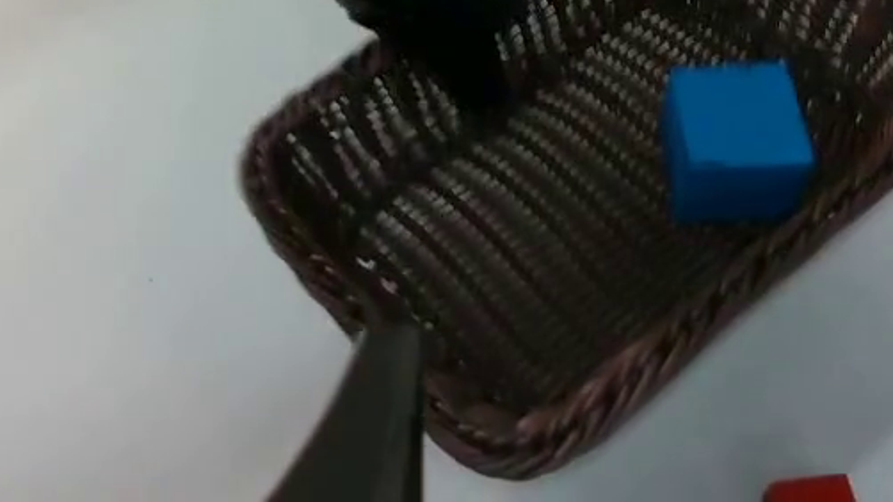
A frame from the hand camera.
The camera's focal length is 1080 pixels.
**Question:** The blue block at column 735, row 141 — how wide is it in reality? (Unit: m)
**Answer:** roughly 0.064 m

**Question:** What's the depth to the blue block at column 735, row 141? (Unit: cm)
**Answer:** Estimated at 48.7 cm.

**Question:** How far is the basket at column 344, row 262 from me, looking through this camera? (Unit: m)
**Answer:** Close to 0.483 m.

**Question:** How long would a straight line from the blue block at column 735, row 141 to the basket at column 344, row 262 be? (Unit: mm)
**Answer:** Somewhere around 183 mm.

